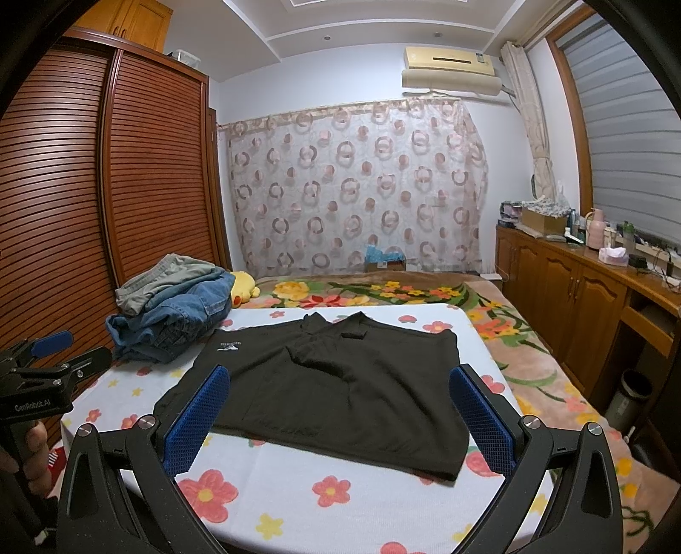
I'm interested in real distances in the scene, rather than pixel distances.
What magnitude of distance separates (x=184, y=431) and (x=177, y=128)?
143.0 centimetres

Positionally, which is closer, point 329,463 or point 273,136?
point 329,463

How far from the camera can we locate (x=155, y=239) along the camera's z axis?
0.955 meters

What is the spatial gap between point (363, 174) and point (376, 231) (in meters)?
0.484

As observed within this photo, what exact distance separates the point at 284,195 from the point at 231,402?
214.3 centimetres

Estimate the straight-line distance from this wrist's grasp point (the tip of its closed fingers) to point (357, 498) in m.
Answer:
0.146

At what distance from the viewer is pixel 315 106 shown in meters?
1.901

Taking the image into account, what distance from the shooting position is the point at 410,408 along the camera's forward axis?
277mm

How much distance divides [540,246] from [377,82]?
178.5 cm

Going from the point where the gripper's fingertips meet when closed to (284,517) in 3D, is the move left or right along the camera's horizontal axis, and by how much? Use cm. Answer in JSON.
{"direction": "left", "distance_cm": 4.5}

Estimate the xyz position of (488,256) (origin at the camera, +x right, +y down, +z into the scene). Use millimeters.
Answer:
(1282, -300, 2031)

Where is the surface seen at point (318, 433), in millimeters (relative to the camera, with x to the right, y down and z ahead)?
(-20, 147, 254)

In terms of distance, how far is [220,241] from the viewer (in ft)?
4.864

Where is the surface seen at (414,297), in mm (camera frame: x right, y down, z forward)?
(369, 28, 1260)

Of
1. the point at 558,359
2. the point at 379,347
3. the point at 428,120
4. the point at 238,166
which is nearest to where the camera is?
the point at 379,347

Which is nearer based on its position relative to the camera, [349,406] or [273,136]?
[349,406]

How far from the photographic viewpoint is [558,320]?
1.163 m

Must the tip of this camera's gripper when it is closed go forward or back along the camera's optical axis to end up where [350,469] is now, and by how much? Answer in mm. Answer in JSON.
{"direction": "forward", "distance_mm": 80}

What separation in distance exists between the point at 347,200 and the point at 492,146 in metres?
1.357

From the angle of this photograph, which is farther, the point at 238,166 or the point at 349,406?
the point at 238,166

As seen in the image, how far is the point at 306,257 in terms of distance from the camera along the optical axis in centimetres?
234.3

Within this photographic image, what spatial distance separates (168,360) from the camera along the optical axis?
394mm

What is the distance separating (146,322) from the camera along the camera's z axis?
36.1cm

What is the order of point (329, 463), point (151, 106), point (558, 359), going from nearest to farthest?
1. point (329, 463)
2. point (151, 106)
3. point (558, 359)

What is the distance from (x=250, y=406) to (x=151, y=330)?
223mm

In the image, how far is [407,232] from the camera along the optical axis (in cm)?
212.2

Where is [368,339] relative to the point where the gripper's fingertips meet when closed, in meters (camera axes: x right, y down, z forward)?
(0.046, 0.036, 0.282)
